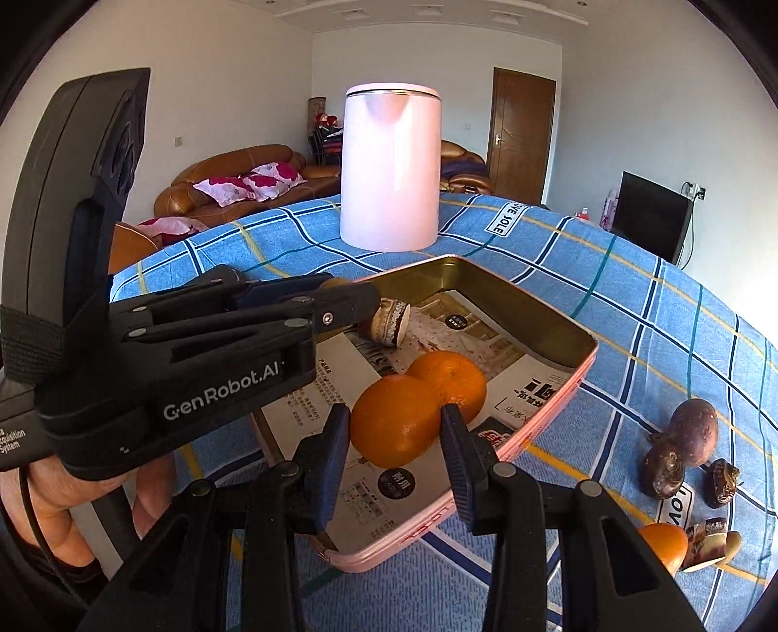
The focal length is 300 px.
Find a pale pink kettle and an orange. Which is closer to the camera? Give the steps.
Pale pink kettle: pixel (390, 174), depth ≈ 31.2 cm
Orange: pixel (460, 382), depth ≈ 15.2 cm
Depths: 15.2 < 31.2
Closer to the camera: orange
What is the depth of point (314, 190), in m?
2.442
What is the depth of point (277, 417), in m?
0.167
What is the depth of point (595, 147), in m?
1.968
